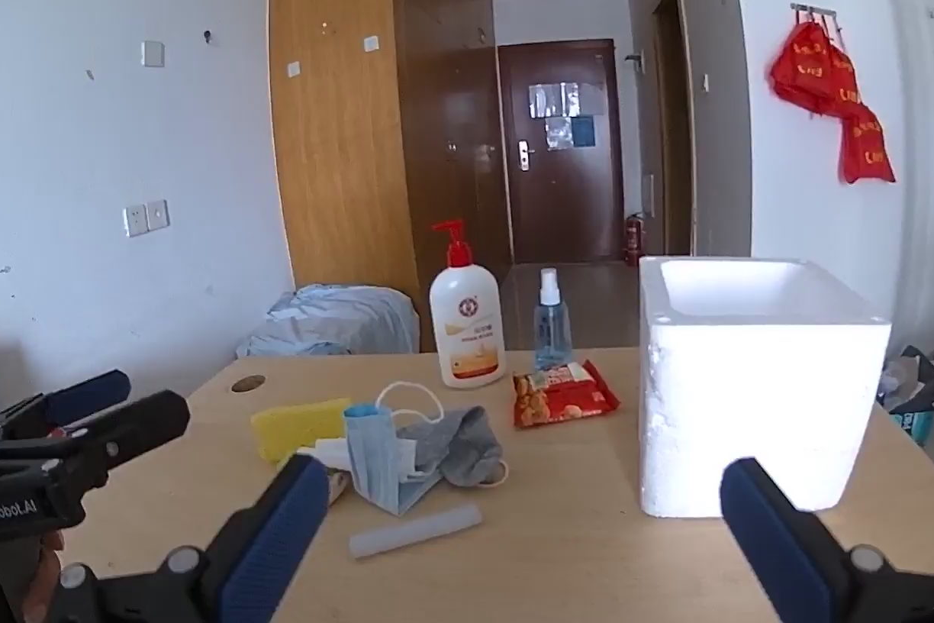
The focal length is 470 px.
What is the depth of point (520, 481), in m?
0.392
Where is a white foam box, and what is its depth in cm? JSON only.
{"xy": [761, 357], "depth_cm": 26.5}
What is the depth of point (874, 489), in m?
0.304
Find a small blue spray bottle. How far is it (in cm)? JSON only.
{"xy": [554, 343], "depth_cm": 56.8}
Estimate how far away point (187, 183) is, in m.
1.186
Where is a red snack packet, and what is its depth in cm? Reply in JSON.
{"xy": [567, 392], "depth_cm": 49.2}
